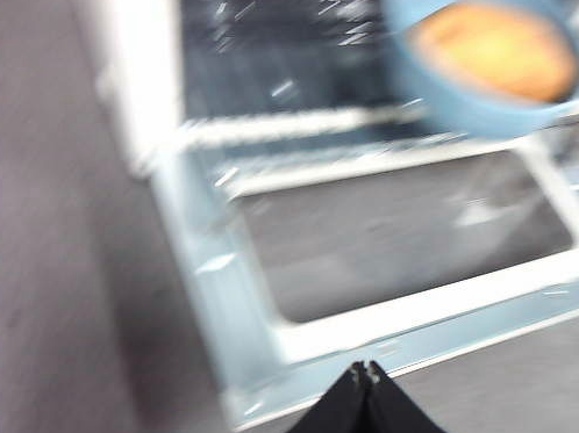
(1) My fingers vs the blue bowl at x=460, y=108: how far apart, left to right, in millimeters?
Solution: 55mm to the right
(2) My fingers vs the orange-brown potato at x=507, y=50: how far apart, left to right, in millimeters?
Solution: 88mm to the right
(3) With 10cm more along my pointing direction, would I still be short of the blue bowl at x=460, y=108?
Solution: Yes
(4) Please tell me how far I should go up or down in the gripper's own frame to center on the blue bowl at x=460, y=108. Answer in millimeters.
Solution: 53mm up
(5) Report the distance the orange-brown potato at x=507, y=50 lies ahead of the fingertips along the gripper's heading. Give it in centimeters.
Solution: About 25.5cm
